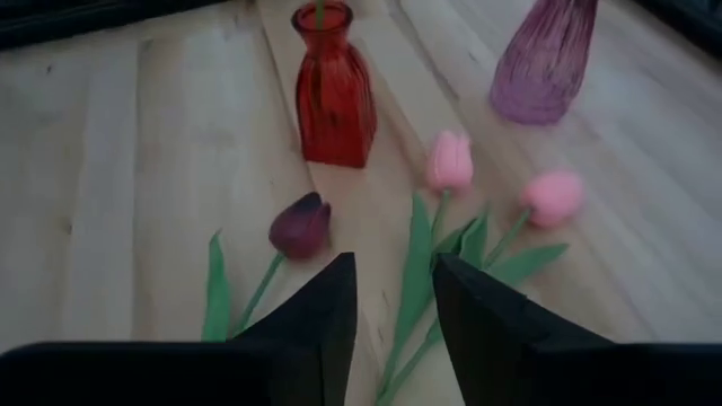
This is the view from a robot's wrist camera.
Query: With the photo rotated by two full turns, is the pink vase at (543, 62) to the right or left of the leaf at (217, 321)?
Result: right
Query: From the camera's view, to which side is the gripper displaced from the pink vase, right or left?
Result: left
